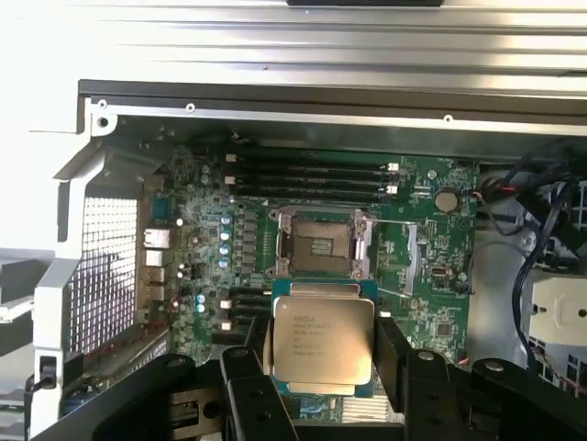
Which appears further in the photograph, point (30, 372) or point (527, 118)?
point (30, 372)

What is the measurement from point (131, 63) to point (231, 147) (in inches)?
5.85

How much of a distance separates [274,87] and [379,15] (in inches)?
8.82

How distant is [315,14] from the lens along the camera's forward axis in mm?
353

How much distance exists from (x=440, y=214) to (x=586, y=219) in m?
0.110

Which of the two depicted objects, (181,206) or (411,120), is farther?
(181,206)

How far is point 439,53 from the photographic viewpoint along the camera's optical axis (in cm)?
34.6

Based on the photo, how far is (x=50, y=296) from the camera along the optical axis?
205 mm

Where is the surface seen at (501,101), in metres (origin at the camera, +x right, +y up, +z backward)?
(0.110, 0.065, -0.189)

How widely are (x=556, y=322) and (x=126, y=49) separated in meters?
0.457

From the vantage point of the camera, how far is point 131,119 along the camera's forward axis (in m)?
0.209

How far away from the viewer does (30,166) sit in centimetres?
38.2

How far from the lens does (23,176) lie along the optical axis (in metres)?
0.383

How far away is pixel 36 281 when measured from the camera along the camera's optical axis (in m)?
0.379

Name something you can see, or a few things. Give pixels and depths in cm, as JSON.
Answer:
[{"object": "cpu", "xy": [321, 339], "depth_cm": 14.2}]

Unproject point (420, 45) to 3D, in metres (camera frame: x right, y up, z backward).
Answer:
(0.124, 0.174, -0.347)

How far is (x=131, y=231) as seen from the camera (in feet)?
1.012
